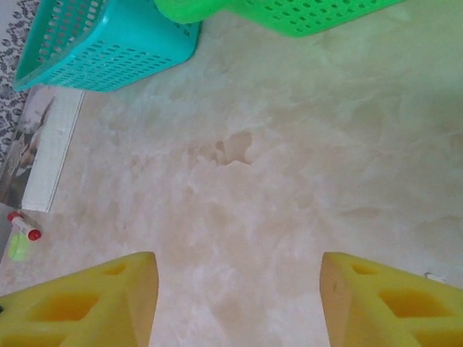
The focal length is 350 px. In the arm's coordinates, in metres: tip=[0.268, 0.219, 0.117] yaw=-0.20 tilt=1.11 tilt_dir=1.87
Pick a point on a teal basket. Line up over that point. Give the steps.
Teal basket: pixel (100, 36)
Spot straight below the gripper: (397, 283)
Error right in the picture ≈ -0.157 m
Error up in the picture ≈ 0.186 m
Picture right, in the arm's axes = (cos(yaw), sin(yaw)) = (cos(-0.20), sin(-0.20)) = (0.980, -0.199)
Picture up, in the arm's axes = (-sin(yaw), cos(yaw)) = (0.199, 0.980)
Move = error right × picture right + error up × picture up = -0.157 × (0.980, -0.199) + 0.186 × (0.199, 0.980) = (-0.117, 0.214) m
Target = tip + move = (0.268, 0.219) + (-0.117, 0.214) = (0.151, 0.433) m
Length of the move = √((-0.117)² + 0.214²) = 0.244 m
Lined up to begin with (within 0.02 m)? 0.244 ≥ 0.02, so no
